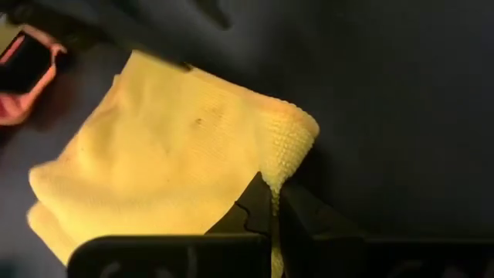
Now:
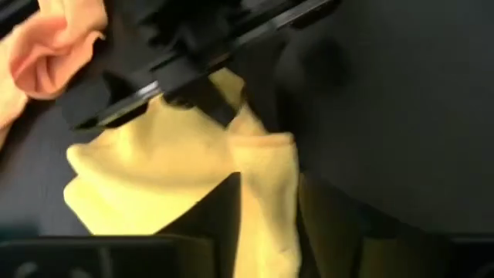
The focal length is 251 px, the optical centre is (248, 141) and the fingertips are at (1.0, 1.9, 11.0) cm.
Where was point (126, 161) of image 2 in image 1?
[86, 178]
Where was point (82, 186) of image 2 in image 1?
[44, 210]
